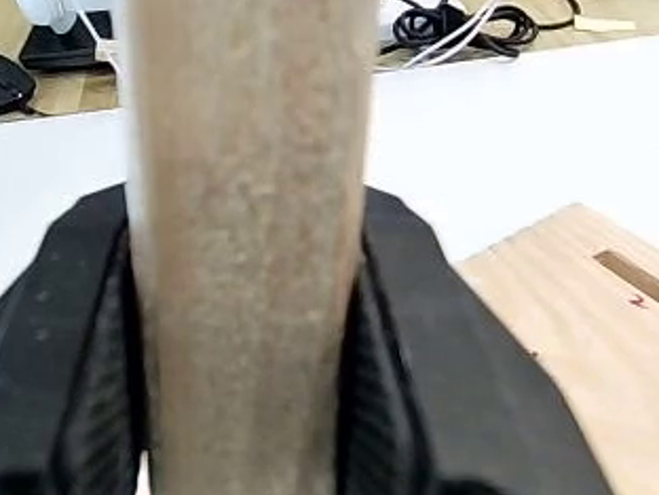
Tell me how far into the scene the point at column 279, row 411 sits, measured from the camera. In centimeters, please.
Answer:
7.4 cm
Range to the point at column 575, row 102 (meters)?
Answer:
0.503 m
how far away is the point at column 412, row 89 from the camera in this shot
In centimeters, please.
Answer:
53.0 cm
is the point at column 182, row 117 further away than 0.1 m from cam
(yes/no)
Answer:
no
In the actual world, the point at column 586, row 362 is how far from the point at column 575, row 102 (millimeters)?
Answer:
265 mm
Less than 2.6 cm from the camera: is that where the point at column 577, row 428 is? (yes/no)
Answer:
no
